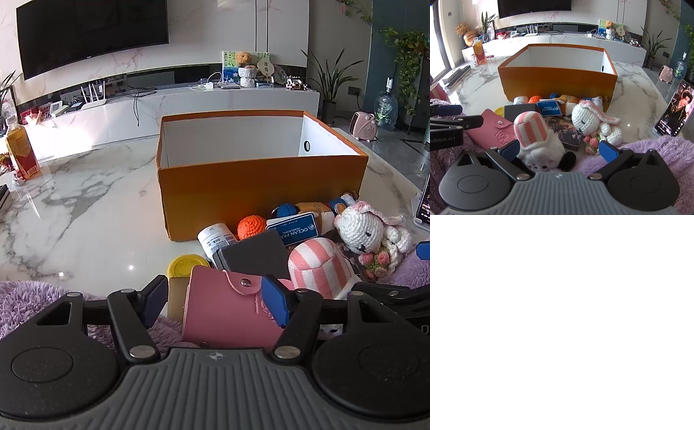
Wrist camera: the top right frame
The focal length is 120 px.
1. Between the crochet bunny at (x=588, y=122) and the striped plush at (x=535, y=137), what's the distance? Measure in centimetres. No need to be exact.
9 cm
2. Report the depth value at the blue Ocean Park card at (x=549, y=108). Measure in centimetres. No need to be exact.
27 cm
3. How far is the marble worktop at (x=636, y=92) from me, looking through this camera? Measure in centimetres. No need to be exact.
40 cm
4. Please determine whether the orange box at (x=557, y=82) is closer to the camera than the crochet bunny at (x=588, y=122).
no
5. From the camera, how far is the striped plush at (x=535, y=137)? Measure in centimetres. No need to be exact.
18 cm
